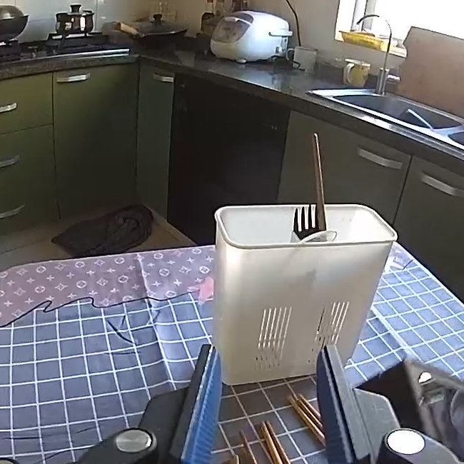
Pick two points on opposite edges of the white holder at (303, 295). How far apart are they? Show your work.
Real size ≈ 14.0 cm
Opposite edges: (214, 295), (375, 295)
Size in pixels = 375 - 214 = 161 px
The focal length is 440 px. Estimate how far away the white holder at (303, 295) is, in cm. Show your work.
Depth = focal length * real size / size in pixels = 440 * 14.0 / 161 = 38.3 cm
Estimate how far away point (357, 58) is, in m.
1.609
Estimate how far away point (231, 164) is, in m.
1.480
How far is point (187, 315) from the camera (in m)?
0.474
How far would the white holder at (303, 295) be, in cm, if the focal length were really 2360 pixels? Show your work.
Depth = focal length * real size / size in pixels = 2360 * 14.0 / 161 = 205.2 cm
